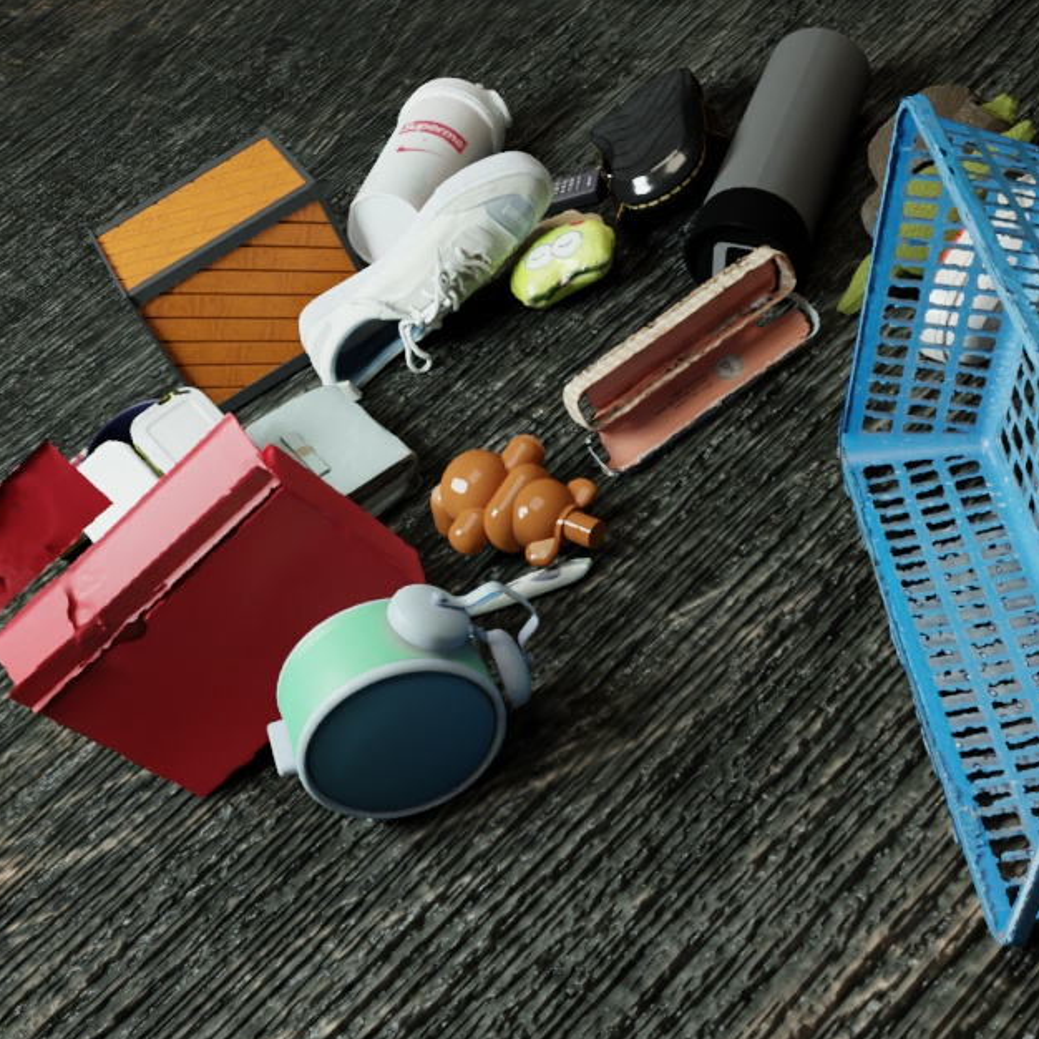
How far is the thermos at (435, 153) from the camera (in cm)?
129.5
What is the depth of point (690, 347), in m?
1.01
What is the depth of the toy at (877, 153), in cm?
103.7
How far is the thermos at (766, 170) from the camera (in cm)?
113.8
